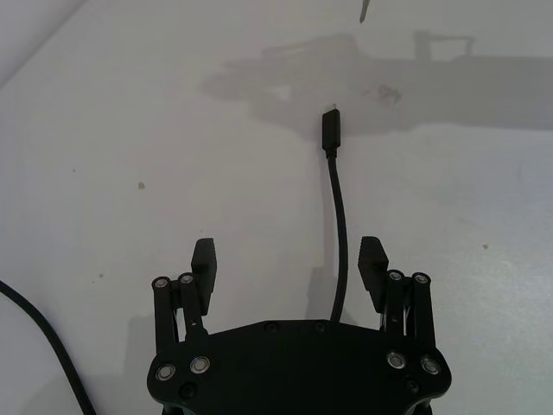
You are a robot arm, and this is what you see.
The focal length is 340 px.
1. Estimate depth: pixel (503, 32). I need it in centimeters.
It's about 26.2cm away.
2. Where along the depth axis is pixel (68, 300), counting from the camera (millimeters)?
Pixel (68, 300) sits about 201mm away.
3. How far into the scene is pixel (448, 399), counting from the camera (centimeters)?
Approximately 16.3cm.
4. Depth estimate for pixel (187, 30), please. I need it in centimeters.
The depth is 29.2cm.
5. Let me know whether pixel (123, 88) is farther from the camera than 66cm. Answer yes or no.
No.
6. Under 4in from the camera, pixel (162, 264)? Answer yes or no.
No.
